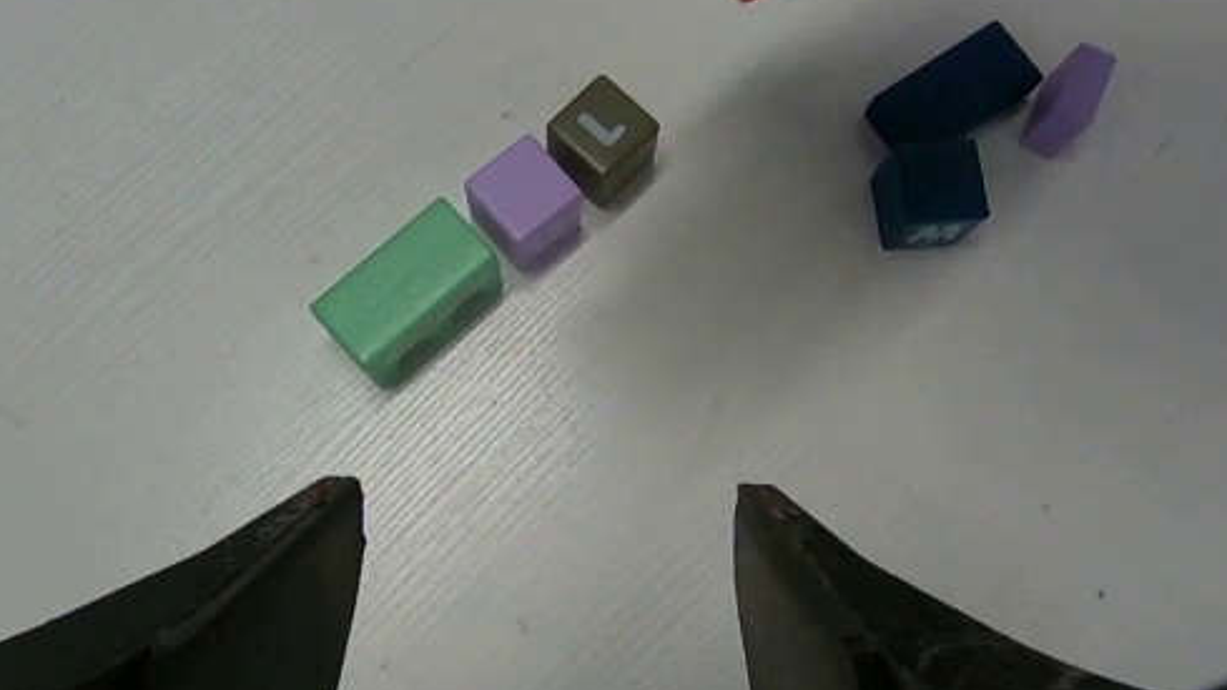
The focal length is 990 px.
Question: If this photo were cropped to just its left half, would most of the blue cube at (929, 196) survive the crop?
a: yes
b: no
Answer: b

Question: Plotting raw top-origin pixel (x, y) centers on a standard y-up chart, which point sits nearer the chart's bottom, the blue cube at (929, 196) or the dark blue bar?
a: the dark blue bar
b: the blue cube
Answer: a

